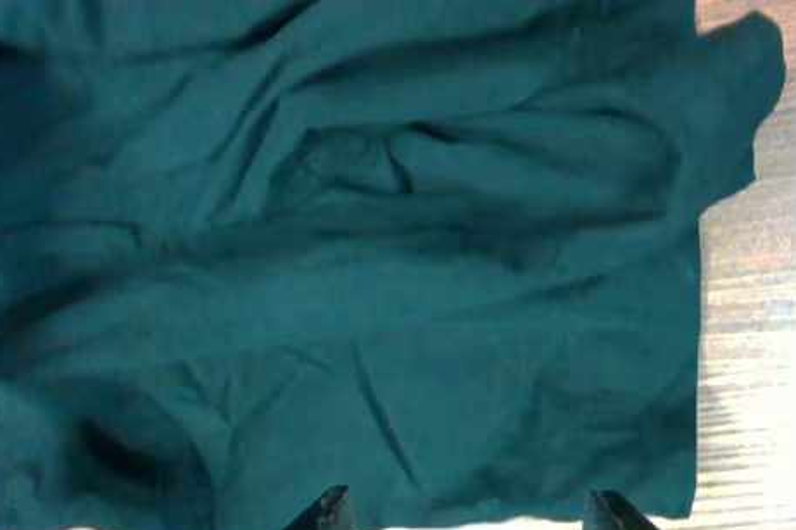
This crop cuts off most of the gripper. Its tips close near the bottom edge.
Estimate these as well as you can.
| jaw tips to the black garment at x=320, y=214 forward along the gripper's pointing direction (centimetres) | 22 |
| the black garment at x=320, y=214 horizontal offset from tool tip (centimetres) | left: 9 |
